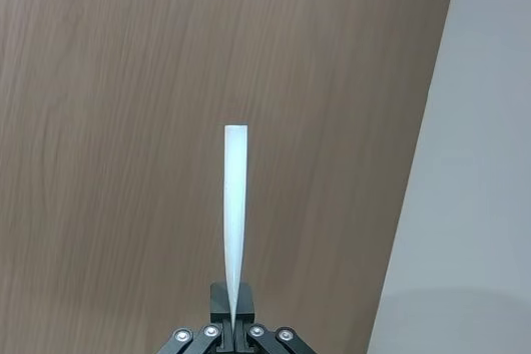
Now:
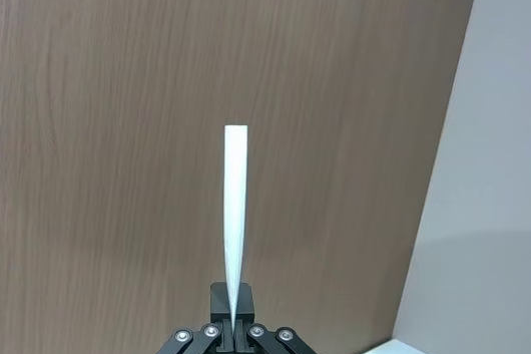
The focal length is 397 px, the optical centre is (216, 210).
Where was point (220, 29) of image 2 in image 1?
[200, 106]
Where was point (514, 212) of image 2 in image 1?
[469, 270]
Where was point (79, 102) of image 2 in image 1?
[69, 170]
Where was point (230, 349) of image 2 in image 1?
on the gripper
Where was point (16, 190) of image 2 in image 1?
[5, 247]
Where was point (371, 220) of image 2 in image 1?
[337, 274]
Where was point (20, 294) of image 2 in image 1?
[0, 344]
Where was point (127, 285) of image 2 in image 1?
[102, 336]
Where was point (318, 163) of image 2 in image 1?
[287, 223]
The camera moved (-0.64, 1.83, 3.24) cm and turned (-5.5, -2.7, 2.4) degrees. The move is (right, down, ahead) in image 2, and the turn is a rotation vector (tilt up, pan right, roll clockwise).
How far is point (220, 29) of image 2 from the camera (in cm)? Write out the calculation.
In image 1: (200, 106)
Lens distortion: small
Without the rotation = (200, 106) rotated by (5.5, 2.7, -2.4) degrees = (213, 65)
Parallax in y = 65 - 29 = 36 px
Pixels from centre = 65 - 210 = -145 px
Depth = (focal length · move down - pixels from centre · move ahead) / parallax = (397 · 1.83 - (-145) · 3.24) / 36 = (726.51 - (-469.8)) / 36 = 1196.31 / 36 = 33.2 cm
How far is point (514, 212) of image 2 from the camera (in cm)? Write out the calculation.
In image 1: (469, 270)
Lens distortion: small
Without the rotation = (469, 270) rotated by (5.5, 2.7, -2.4) degrees = (495, 222)
Parallax in x = 495 - 514 = -19 px
Pixels from centre = 495 - 216 = 279 px
Depth = (focal length · move right - pixels from centre · move ahead) / parallax = (397 · (-0.64) - 279 · 3.24) / (-19) = (-254.08 - 903.96) / (-19) = -1158.04 / (-19) = 60.9 cm
